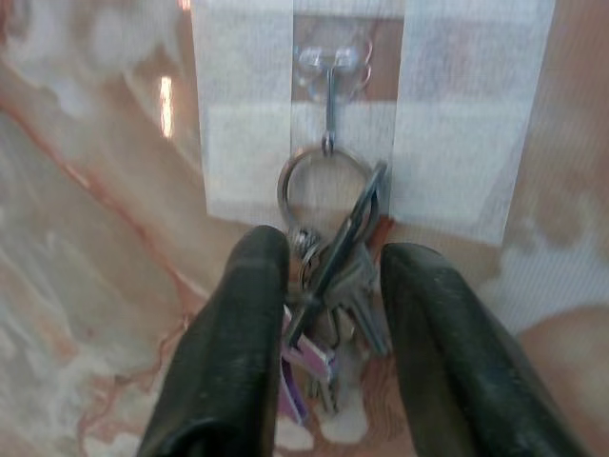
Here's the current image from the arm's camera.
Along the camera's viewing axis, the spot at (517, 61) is 10 centimetres out.
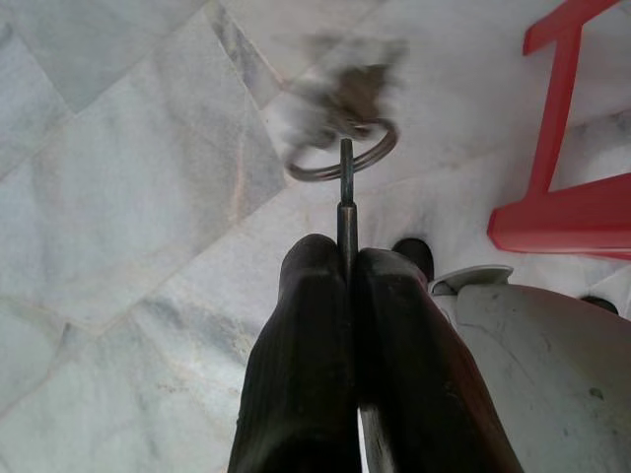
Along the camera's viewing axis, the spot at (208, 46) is 64 centimetres out.
